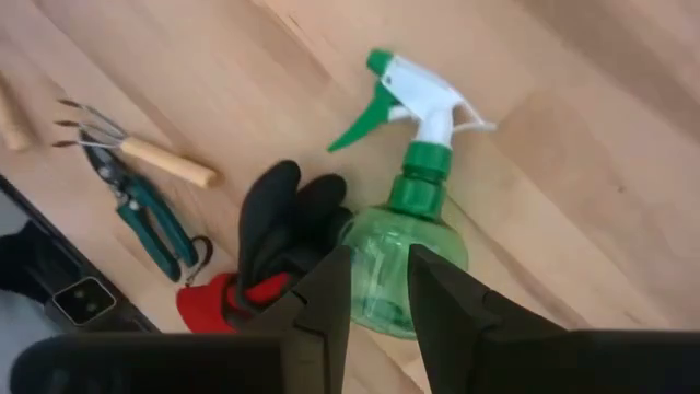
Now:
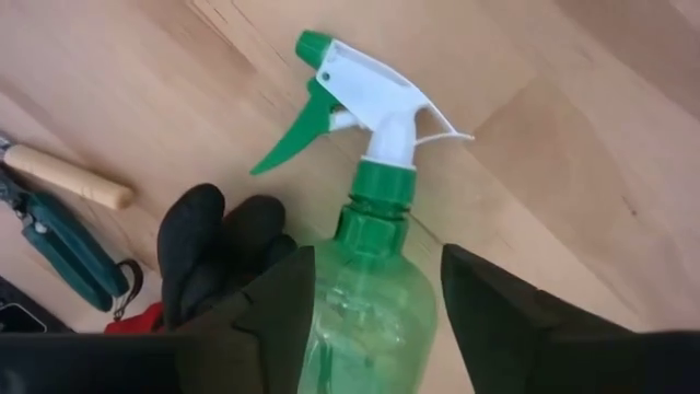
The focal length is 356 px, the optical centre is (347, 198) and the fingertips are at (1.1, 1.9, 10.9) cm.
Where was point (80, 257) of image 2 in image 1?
[163, 232]
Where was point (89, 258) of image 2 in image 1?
[171, 232]
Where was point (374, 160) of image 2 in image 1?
[422, 140]
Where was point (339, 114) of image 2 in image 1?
[396, 108]
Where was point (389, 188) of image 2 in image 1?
[433, 159]
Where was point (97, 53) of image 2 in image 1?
[206, 62]
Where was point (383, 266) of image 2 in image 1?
[427, 218]
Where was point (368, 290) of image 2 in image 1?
[415, 233]
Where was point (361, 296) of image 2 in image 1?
[411, 236]
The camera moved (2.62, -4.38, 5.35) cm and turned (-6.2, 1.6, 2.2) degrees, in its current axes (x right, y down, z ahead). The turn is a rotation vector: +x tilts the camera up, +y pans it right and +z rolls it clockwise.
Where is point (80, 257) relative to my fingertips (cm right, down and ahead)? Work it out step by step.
Match in image 1: (163, 232)
Lens distortion: small
With the camera's turn undone = (163, 232) rotated by (6.2, -1.6, -2.2) degrees = (152, 201)
Shift in x = 152 - 80 = 72 px
Pixels from centre = 152 - 347 = -195 px
Depth = (focal length * move right - pixels from centre * move ahead) / shift = (356 * 2.62 - (-195) * 5.35) / 72 = (932.72 - (-1043.25)) / 72 = 1975.97 / 72 = 27.4 cm
Right of the camera ~ -20.8 cm
Down from the camera ~ 4.6 cm
Offset = (right, down, depth) - fingertips = (-20.8, 4.6, 27.4) - (1.1, 1.9, 10.9) = (-21.9, 2.7, 16.5) cm
Between the fingers? no
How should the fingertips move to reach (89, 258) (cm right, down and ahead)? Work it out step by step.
Match in image 1: (171, 232)
Lens distortion: small
With the camera's turn undone = (171, 232) rotated by (6.2, -1.6, -2.2) degrees = (160, 201)
Shift in x = 160 - 89 = 71 px
Pixels from centre = 160 - 347 = -187 px
Depth = (focal length * move right - pixels from centre * move ahead) / shift = (356 * 2.62 - (-187) * 5.35) / 71 = (932.72 - (-1000.45)) / 71 = 1933.17 / 71 = 27.2 cm
Right of the camera ~ -20.0 cm
Down from the camera ~ 4.7 cm
Offset = (right, down, depth) - fingertips = (-20.0, 4.7, 27.2) - (1.1, 1.9, 10.9) = (-21.1, 2.8, 16.3) cm
Between the fingers? no
